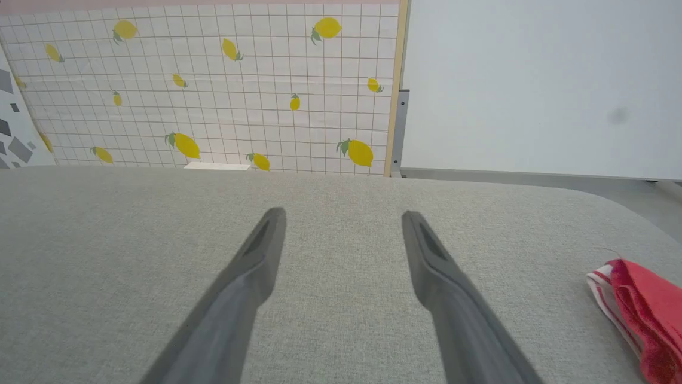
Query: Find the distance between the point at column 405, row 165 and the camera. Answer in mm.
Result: 1156 mm
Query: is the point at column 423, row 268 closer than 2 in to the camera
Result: Nope
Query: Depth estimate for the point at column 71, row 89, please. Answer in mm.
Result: 921 mm
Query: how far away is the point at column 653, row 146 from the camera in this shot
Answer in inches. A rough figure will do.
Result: 41 in
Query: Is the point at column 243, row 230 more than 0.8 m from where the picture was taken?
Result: Nope
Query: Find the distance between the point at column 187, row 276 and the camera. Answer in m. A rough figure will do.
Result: 0.26 m
